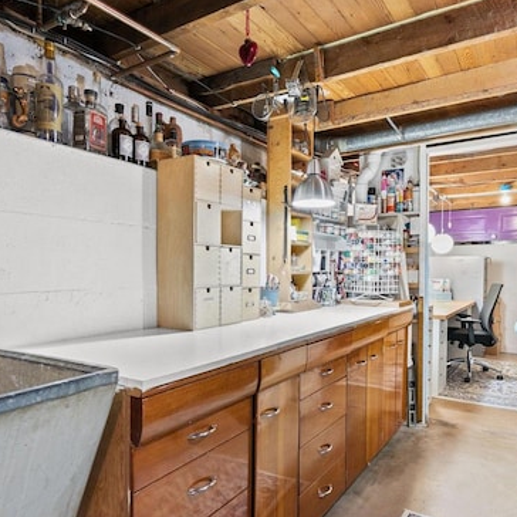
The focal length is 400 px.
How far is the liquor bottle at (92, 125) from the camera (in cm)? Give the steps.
Endpoints: (90, 89), (90, 152)
True span ≈ 26.9 cm
Span in pixels = 152 - 89 = 63 px
Depth = focal length * true span / span in pixels = 400 * 26.9 / 63 = 170.8 cm
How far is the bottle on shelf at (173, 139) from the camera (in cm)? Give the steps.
Endpoints: (172, 116), (172, 156)
True span ≈ 21.1 cm
Span in pixels = 156 - 116 = 40 px
Depth = focal length * true span / span in pixels = 400 * 21.1 / 40 = 211.0 cm
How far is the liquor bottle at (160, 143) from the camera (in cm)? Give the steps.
Endpoints: (158, 111), (156, 167)
True span ≈ 28.4 cm
Span in pixels = sqrt((158 - 156)^2 + (167 - 111)^2) = 56 px
Depth = focal length * true span / span in pixels = 400 * 28.4 / 56 = 202.9 cm
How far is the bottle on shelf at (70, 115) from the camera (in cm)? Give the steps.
Endpoints: (76, 85), (66, 144)
True span ≈ 25.4 cm
Span in pixels = sqrt((76 - 66)^2 + (144 - 85)^2) = 60 px
Depth = focal length * true span / span in pixels = 400 * 25.4 / 60 = 169.3 cm
